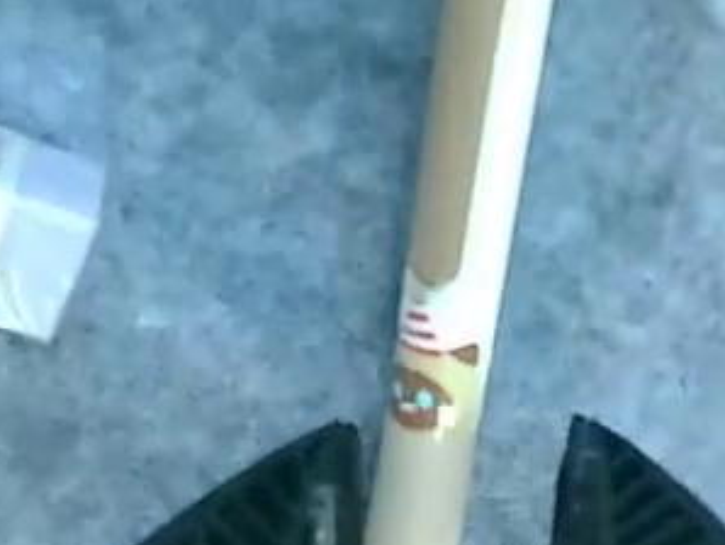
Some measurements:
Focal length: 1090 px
Measure how far the beige pen at column 480, row 105 and the point at column 125, row 242 are from each other.
My estimate is 4 cm.
Estimate the distance from the camera to the point at column 353, row 91.
Roughly 12 cm.
Is distance camera to the beige pen at column 480, row 105 smaller than 22 cm?
yes
How far from the camera would you say the point at column 122, row 18 is?
I'd estimate 12 cm.
Find the distance between the point at column 290, row 461 and the camera.
Its depth is about 12 cm.
